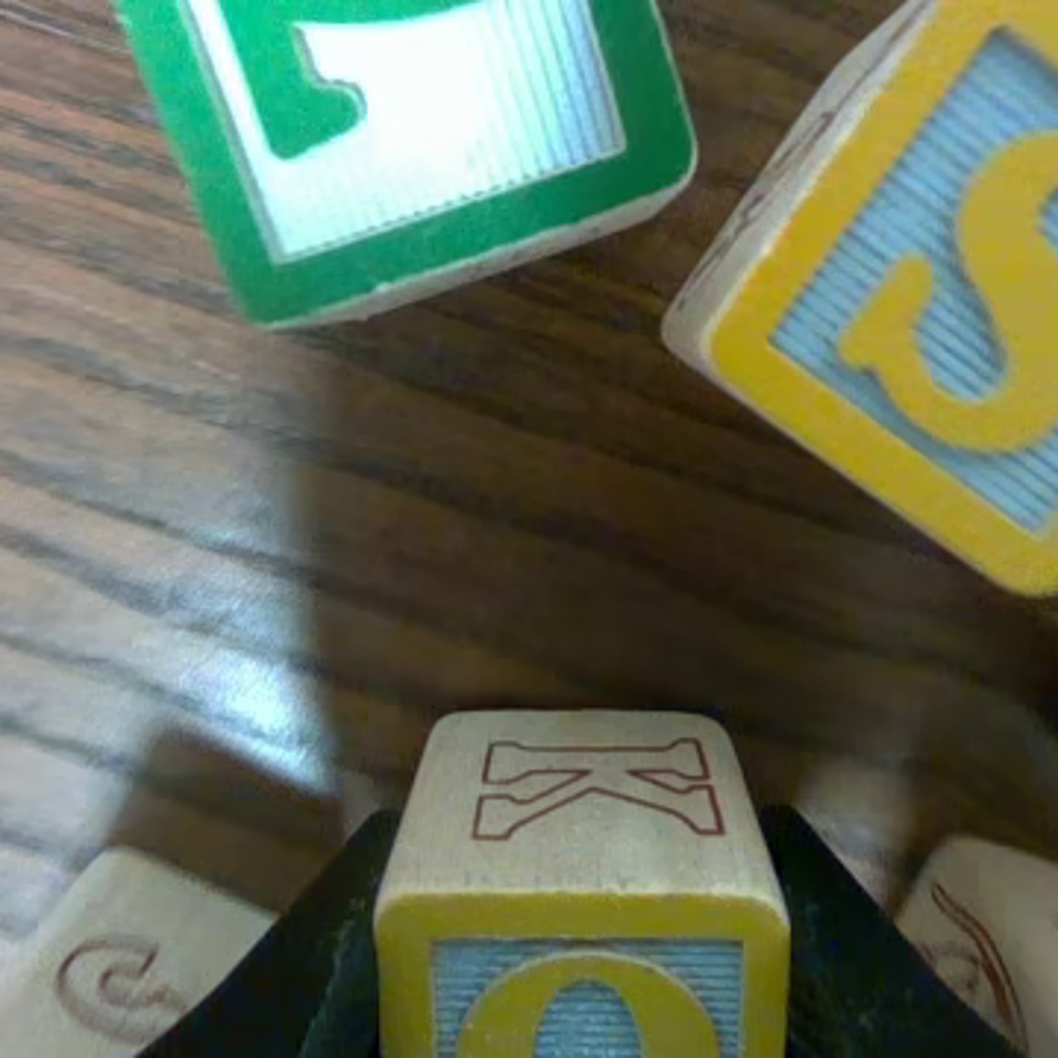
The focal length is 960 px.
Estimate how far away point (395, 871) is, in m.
0.070
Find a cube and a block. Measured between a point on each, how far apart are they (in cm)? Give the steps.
Cube: pixel (421, 142), depth ~ 5.6 cm
Block: pixel (1021, 254), depth ~ 5.8 cm
Gap across the image ~ 3.7 cm
Depth gap = 5.8 - 5.6 = 0.2 cm
Total distance = sqrt(gap across the image**2 + depth gap**2) = sqrt(3.7**2 + 0.2**2) = 3.7 cm
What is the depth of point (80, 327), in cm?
8.9
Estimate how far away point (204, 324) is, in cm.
8.9
